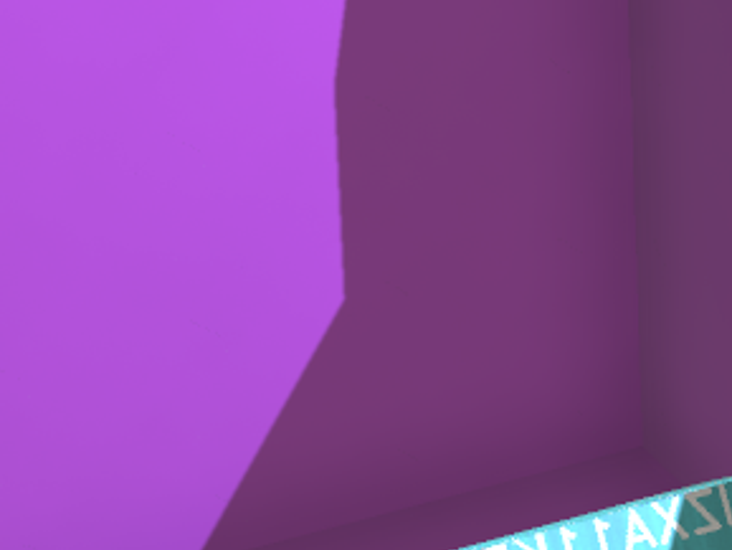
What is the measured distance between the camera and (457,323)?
2.440ft

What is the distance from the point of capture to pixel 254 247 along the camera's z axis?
709 mm

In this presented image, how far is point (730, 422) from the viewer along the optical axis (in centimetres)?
71.5

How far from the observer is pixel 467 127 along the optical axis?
71.9 cm

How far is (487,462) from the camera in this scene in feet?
2.519

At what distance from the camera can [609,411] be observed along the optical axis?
777mm

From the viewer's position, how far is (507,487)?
0.769 m
